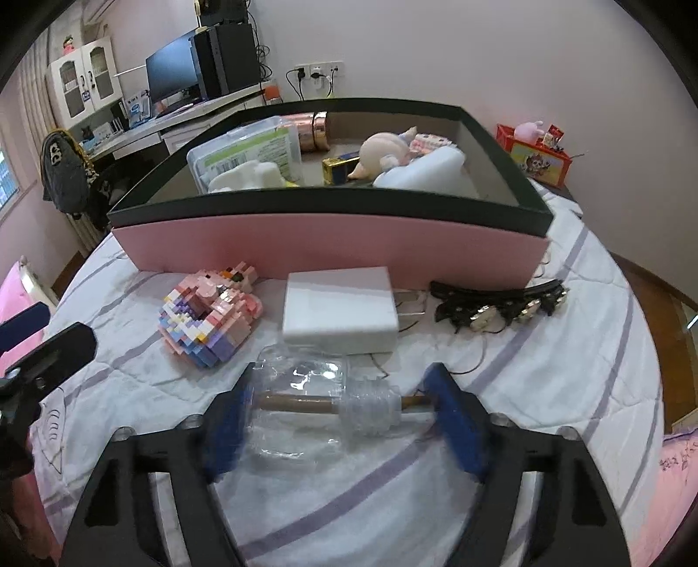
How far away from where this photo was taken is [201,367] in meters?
0.122

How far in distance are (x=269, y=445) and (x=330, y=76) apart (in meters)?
1.399

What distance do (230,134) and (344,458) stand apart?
225 mm

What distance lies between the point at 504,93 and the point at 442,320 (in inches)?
50.86

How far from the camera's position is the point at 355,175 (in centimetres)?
18.8

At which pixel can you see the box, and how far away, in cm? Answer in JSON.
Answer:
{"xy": [332, 244], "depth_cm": 12.8}

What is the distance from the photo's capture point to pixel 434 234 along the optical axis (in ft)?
0.371

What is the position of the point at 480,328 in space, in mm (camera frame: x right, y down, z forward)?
(69, 15, 124)

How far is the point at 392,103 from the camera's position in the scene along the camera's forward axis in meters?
0.244

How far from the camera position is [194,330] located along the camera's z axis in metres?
0.113

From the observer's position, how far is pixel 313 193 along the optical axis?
0.359 ft

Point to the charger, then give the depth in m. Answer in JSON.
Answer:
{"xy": [340, 305], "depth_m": 0.118}

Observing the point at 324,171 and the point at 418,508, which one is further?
the point at 324,171

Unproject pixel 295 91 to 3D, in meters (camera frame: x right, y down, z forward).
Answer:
(-0.245, -1.041, 1.041)

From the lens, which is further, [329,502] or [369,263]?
[369,263]

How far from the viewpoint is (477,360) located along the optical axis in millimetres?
115

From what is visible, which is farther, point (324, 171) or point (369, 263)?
point (324, 171)

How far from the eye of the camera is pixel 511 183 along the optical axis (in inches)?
5.18

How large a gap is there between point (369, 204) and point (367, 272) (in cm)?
3.5

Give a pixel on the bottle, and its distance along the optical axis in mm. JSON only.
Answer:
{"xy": [306, 401], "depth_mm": 96}
